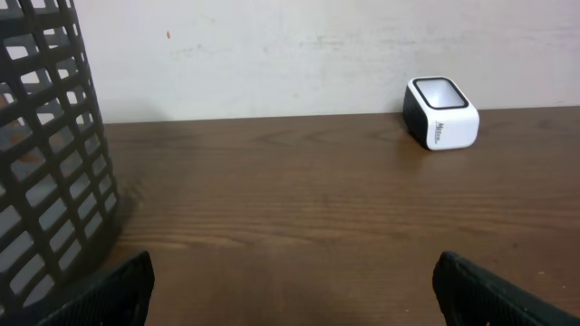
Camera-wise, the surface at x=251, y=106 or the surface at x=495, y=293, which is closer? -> the surface at x=495, y=293
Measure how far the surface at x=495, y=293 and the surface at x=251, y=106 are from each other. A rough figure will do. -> 0.55 m
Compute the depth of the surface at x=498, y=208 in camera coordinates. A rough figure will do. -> 0.36 m
